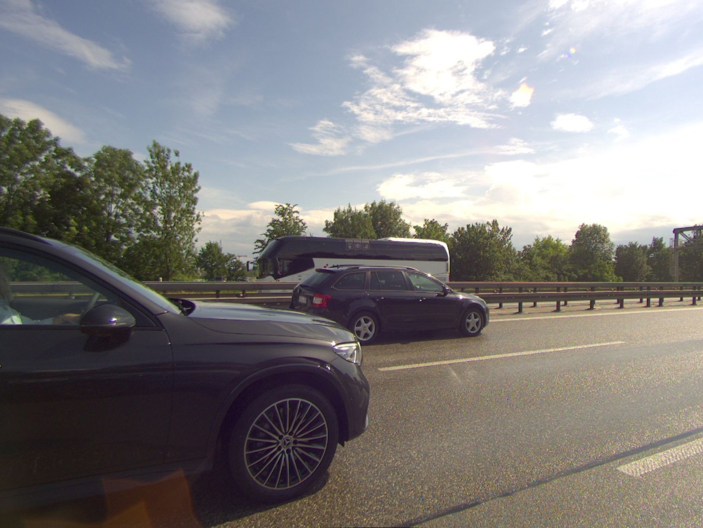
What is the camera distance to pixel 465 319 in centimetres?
937

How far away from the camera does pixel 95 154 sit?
32.3 meters

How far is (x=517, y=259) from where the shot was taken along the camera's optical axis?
166ft

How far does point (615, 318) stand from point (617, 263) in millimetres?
73585

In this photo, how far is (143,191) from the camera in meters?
36.8

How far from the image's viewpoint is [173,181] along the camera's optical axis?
34.3 meters

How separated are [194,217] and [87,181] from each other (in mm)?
8212

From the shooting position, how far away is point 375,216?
44.8 m

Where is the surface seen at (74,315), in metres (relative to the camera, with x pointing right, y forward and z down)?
(-1.43, 2.35, 0.26)

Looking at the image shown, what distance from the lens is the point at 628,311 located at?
13895 millimetres

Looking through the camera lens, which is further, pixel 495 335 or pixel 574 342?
pixel 495 335

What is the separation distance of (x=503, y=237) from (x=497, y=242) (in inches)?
214

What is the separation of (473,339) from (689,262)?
83.7 m

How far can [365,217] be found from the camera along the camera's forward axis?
1556 inches

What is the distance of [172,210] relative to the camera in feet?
114

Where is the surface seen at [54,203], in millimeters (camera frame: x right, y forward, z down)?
(-21686, 33225, -4217)

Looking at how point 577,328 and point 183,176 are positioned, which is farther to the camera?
point 183,176

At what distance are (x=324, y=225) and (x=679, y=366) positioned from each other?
35166 mm

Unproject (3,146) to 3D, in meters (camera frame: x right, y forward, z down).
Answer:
(-25.86, 34.10, -8.42)

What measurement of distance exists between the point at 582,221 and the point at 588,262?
26.1 ft

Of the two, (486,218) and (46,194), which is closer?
(46,194)

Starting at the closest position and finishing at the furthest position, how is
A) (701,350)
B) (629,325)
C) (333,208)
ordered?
(701,350) < (629,325) < (333,208)

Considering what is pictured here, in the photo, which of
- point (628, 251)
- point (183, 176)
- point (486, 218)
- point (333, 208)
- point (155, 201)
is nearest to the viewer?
point (183, 176)
